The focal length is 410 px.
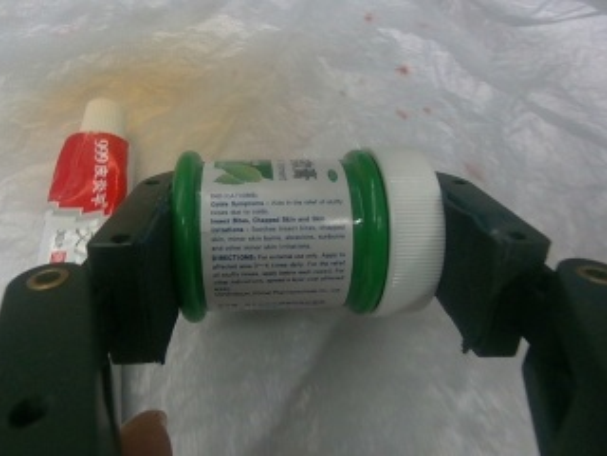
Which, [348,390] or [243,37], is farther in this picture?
[243,37]

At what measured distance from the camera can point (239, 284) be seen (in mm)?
79

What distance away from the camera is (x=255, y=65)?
0.174 metres

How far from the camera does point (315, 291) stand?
0.081 metres

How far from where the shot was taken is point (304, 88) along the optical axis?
0.557 feet

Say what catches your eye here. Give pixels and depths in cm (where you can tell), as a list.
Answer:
- crinkled clear plastic bag [450,97]
- small jar [302,236]: 7.7 cm

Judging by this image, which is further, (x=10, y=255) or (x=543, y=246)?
(x=10, y=255)

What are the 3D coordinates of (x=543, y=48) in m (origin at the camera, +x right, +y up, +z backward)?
(0.112, 0.084, -0.198)

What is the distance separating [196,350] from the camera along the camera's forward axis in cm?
11.2

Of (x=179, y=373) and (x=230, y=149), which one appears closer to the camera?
(x=179, y=373)

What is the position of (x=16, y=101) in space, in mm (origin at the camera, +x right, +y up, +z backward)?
(-109, 48, -149)

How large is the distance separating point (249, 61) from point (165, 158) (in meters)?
0.061

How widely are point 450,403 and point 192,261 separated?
0.269ft

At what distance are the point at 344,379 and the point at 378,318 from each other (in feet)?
0.068

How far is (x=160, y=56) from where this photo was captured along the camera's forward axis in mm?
170

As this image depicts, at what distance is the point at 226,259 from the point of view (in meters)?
0.077

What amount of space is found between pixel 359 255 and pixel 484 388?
0.219ft

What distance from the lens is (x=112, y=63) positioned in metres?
0.165
